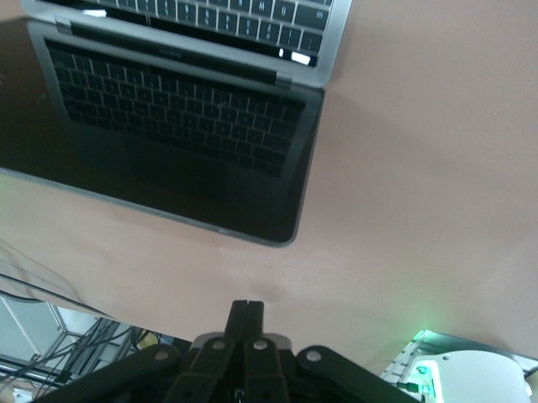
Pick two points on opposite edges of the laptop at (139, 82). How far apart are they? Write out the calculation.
Physical size ~ 23.8 cm
Edges: (35, 58), (317, 124)
Apparent size = sqrt((317 - 35)**2 + (124 - 58)**2) = 290 px
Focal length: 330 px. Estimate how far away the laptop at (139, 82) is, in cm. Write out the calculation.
Depth = focal length * physical size / apparent size = 330 * 23.8 / 290 = 27.1 cm
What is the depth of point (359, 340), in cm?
55.5
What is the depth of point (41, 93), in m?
0.238
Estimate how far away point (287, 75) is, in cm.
29.7
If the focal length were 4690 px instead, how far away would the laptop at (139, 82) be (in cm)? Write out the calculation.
Depth = focal length * physical size / apparent size = 4690 * 23.8 / 290 = 384.9 cm
